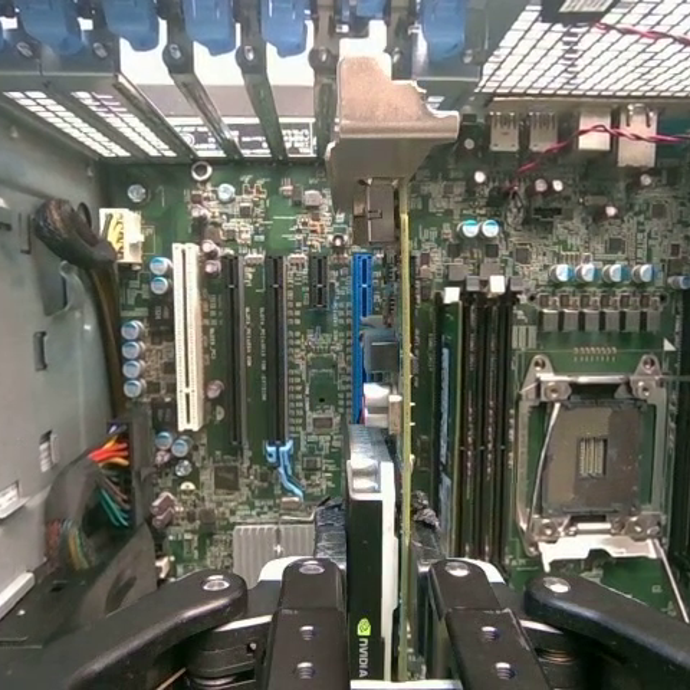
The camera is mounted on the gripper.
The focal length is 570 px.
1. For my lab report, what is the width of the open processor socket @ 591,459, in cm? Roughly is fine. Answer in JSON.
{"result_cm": 8}
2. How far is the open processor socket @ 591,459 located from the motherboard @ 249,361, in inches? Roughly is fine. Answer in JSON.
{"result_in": 7}
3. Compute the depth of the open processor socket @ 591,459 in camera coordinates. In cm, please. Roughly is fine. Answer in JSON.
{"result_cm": 28}
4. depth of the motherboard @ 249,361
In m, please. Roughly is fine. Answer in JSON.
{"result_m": 0.27}
